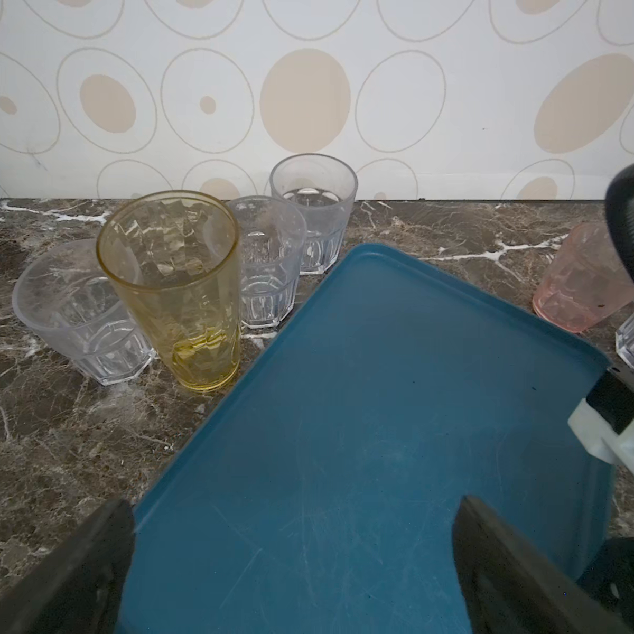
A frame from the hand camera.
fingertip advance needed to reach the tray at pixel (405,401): 17.7 cm
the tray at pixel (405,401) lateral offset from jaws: 10.0 cm right
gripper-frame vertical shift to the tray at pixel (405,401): 10.7 cm down
